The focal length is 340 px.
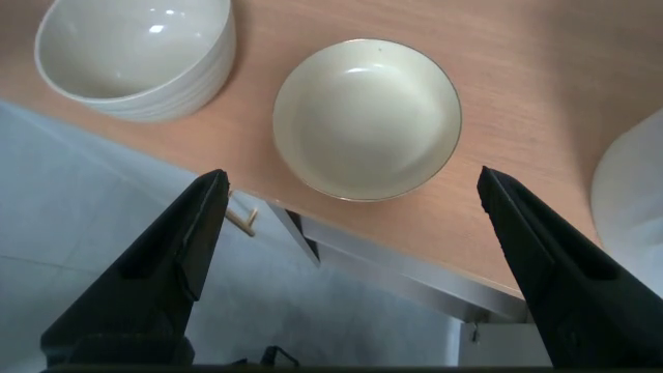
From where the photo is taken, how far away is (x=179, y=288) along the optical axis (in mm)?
82

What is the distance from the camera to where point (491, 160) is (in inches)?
10.61

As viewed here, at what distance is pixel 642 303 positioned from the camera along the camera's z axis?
6.7 cm

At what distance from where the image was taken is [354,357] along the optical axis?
93.8 cm

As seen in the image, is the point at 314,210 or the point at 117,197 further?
the point at 117,197

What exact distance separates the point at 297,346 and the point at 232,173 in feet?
2.700

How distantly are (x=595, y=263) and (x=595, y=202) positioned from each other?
0.212 m

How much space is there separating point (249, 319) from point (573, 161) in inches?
37.71

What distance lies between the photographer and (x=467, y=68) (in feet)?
1.009

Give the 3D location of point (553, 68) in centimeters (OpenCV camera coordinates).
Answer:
(19.9, -10.4, 29.9)

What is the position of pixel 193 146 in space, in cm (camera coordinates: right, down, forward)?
(-12.5, -3.6, 30.9)

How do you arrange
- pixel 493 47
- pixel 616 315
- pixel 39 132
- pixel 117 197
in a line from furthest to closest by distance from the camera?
1. pixel 117 197
2. pixel 39 132
3. pixel 493 47
4. pixel 616 315

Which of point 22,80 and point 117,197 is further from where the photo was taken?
point 117,197

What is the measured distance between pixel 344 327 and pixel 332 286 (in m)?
0.119

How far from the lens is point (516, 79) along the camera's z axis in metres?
0.299

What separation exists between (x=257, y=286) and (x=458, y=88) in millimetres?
888

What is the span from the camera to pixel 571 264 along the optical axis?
0.077 meters

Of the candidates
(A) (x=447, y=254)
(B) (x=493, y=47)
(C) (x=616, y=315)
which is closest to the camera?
(C) (x=616, y=315)

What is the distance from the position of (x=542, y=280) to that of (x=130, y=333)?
0.093m

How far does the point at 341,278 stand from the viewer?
0.986 m

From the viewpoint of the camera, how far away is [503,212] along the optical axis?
0.342 feet

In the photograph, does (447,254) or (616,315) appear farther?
(447,254)

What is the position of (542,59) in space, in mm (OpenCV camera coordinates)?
(192, -114, 304)
